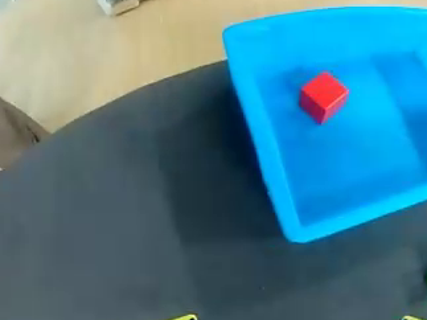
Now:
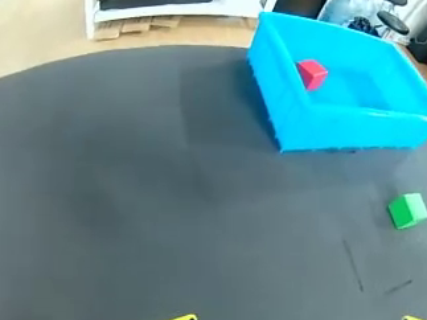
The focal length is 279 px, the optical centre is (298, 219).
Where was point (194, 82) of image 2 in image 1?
[177, 148]
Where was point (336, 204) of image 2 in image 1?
[360, 289]
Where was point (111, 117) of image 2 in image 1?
[103, 222]
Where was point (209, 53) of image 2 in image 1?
[190, 88]
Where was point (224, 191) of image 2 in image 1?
[231, 299]
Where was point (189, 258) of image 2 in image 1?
out of view
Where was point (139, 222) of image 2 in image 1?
out of view
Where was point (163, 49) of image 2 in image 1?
[135, 100]
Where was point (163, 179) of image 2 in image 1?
[169, 293]
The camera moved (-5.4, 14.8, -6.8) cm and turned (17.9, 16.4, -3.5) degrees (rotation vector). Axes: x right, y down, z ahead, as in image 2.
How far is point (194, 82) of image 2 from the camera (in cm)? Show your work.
In image 1: (177, 148)
Lens distortion: too large to triangulate
Depth by eye ≈ 26.9 cm
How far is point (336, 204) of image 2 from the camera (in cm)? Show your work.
In image 1: (360, 289)
Lens distortion: small
Corrected for the turn = (360, 289) rotated by (-17.9, -16.4, 3.5) degrees = (274, 393)
Parallax in y = 393 − 204 = 189 px
Pixels from centre = 393 − 219 = 174 px
Depth = (focal length × move down − pixels from centre × move ahead) ÷ parallax = (279 × 14.8 − 174 × (-6.8)) ÷ 189 = (4129.2 − (-1183.2)) ÷ 189 = 5312.4 ÷ 189 = 28.1 cm
